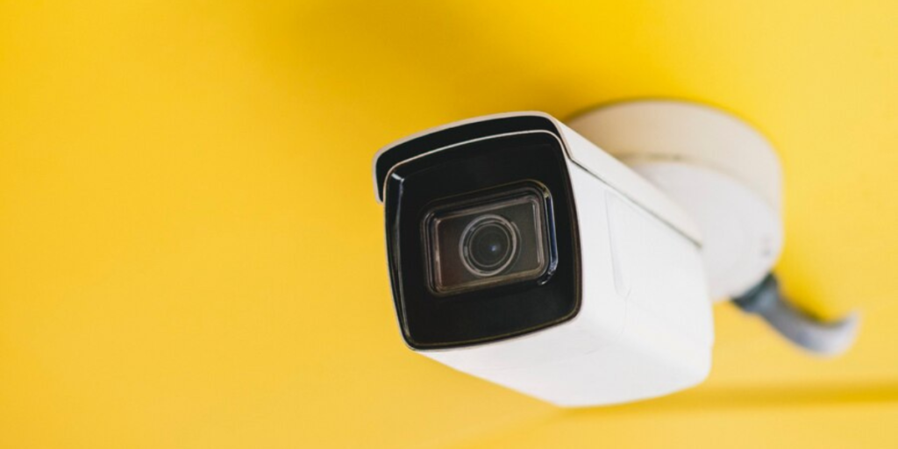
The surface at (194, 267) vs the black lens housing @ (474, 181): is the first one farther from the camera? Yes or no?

Yes.

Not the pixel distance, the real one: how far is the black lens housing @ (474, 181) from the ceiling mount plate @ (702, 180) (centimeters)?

19 centimeters.

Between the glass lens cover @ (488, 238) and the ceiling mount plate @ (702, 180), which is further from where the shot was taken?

The ceiling mount plate.

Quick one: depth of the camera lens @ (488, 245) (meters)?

0.58 meters.

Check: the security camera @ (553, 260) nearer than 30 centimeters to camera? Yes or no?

No.

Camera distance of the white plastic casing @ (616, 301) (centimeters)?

57 centimeters.

